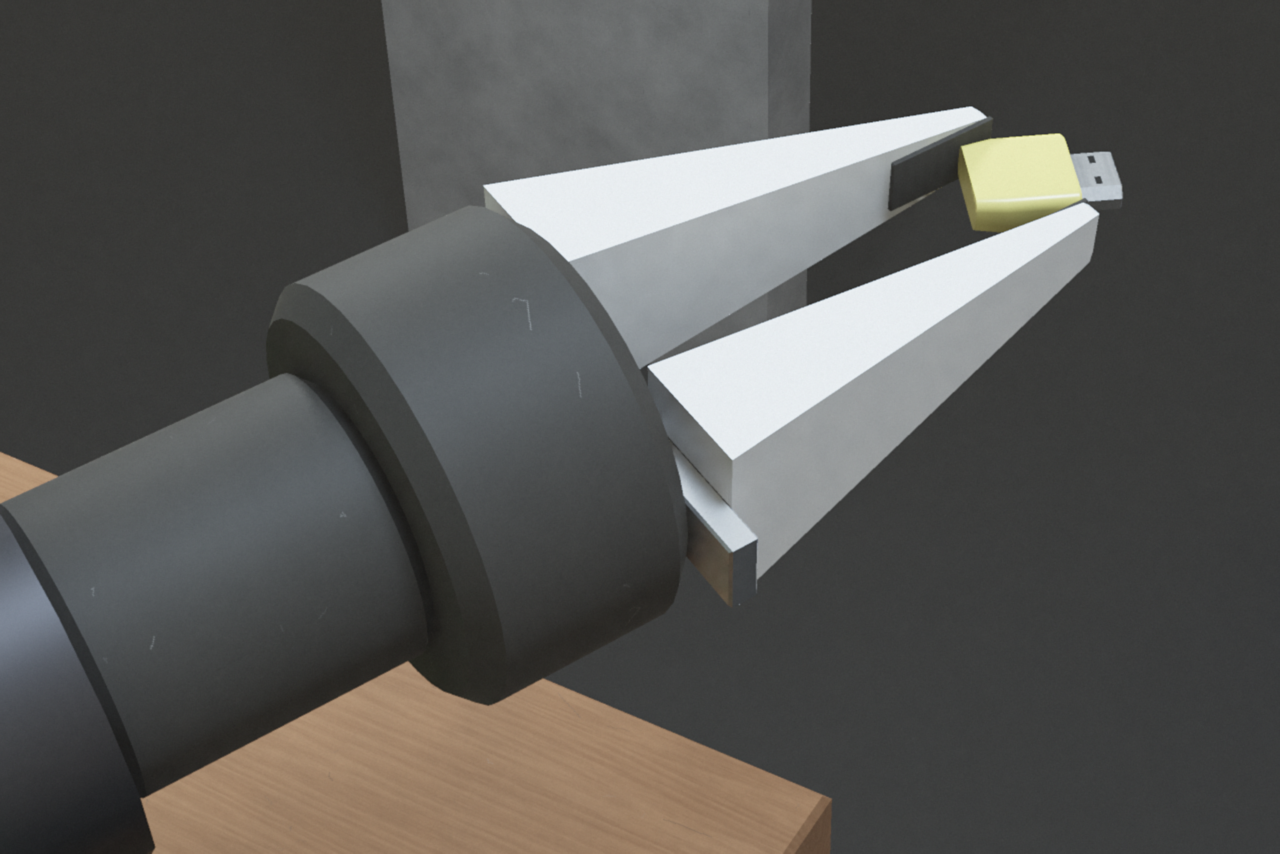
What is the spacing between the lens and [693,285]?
1.463ft

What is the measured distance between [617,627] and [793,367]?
0.180ft

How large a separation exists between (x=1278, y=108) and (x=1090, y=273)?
31.6 centimetres

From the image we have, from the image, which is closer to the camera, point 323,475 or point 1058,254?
point 323,475

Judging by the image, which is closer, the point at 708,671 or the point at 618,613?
the point at 618,613

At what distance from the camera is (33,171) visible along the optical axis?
206.5cm

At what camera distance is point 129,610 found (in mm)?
366

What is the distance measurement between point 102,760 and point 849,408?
5.60 inches

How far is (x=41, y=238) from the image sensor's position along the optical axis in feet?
6.509

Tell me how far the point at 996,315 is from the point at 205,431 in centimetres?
15.0

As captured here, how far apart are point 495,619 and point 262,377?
1.473 m

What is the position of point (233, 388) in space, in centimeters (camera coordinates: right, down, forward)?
(-32.0, -3.0, 181.7)

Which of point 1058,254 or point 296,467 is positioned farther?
point 1058,254

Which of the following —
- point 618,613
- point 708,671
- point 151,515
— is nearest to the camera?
point 151,515

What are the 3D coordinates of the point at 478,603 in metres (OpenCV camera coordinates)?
(-0.026, 0.029, 0.379)

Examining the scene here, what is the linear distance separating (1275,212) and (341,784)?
148.4 cm

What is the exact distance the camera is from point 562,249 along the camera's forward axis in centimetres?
42.3

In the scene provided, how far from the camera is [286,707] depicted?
0.386 m

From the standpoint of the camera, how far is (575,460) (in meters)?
0.379

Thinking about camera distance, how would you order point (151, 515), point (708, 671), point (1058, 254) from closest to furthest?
point (151, 515)
point (1058, 254)
point (708, 671)

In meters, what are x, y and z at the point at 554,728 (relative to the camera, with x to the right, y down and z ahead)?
(-0.024, 0.084, 0.648)

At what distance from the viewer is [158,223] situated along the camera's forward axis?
1996 millimetres

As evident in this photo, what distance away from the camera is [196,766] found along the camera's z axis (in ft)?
1.262
